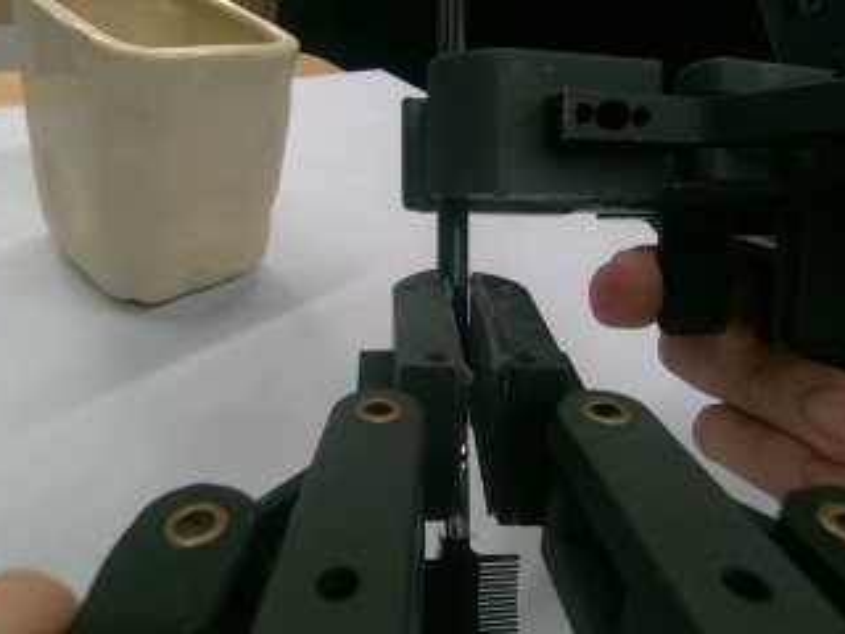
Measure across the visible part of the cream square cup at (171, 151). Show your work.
Actual size ≈ 9.7 cm
Edges: (33, 151), (283, 151)
Size in the image = 283 − 33 = 250 px
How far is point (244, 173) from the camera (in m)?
0.23
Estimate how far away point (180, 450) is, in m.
0.20
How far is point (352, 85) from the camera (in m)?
0.53
